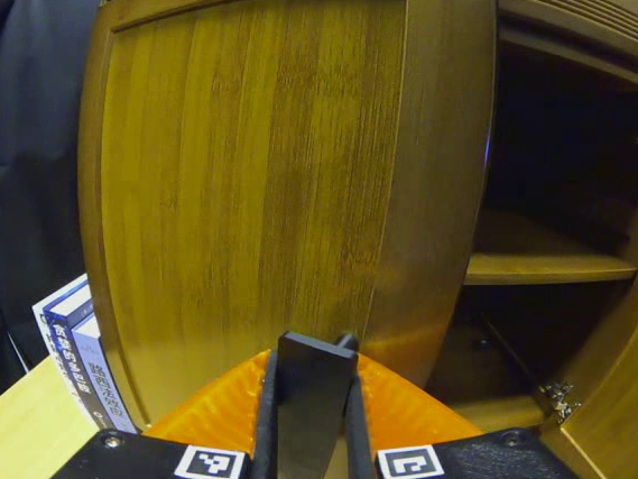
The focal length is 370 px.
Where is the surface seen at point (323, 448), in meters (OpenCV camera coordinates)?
(0.002, 0.096, 0.122)

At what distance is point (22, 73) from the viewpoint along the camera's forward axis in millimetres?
332

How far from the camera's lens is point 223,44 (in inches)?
4.00

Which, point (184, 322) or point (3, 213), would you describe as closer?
point (184, 322)

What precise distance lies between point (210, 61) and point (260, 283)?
0.313ft

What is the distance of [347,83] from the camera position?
10.3 centimetres

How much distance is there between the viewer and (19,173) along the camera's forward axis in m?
0.391

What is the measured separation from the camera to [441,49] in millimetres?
85

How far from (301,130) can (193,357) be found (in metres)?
0.130

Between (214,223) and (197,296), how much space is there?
40mm

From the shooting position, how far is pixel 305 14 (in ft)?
0.308

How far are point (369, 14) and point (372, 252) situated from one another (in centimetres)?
9.1

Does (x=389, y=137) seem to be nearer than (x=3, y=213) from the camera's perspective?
Yes

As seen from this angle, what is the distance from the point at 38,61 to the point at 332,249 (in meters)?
0.551

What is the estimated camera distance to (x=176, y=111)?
0.375ft

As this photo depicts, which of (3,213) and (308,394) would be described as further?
(3,213)

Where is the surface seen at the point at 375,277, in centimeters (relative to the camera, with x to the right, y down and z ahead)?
(1.9, 1.5, 12.2)

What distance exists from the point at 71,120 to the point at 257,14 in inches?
19.28

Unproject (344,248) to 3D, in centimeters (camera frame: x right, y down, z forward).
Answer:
(0.9, 0.4, 12.5)

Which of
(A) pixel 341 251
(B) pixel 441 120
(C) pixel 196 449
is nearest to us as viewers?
(C) pixel 196 449

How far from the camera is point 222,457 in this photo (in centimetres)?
6.5

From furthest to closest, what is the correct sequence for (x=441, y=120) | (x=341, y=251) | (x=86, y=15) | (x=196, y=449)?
(x=86, y=15), (x=341, y=251), (x=441, y=120), (x=196, y=449)

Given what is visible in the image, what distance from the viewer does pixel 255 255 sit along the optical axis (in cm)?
13.3
